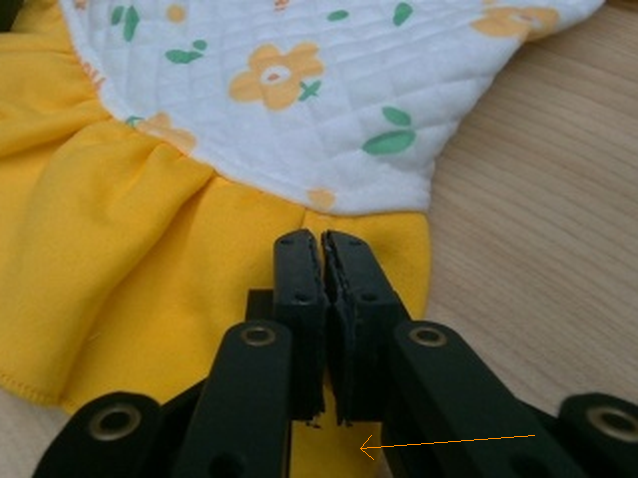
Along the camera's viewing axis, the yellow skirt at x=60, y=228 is 9.4 cm out.
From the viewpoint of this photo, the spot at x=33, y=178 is 12.0 cm away.
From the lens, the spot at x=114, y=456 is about 4.9 cm away.
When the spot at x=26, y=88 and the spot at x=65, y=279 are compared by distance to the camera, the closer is the spot at x=65, y=279.
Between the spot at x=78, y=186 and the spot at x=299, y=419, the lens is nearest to the spot at x=299, y=419.
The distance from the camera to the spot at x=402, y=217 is 10.6 cm.
